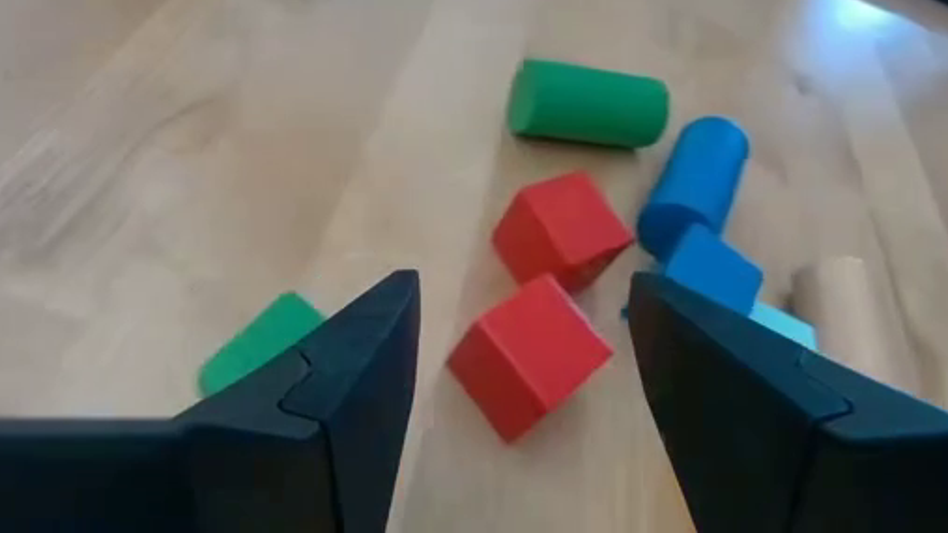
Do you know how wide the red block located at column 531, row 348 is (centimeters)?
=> 3.9
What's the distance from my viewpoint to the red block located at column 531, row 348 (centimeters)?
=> 16.0
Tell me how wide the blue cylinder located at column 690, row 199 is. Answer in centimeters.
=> 2.7
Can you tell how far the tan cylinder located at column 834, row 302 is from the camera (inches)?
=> 8.5
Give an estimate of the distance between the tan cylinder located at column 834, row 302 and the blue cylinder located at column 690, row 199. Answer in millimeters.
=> 64
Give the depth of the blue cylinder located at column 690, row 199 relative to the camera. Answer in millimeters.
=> 216
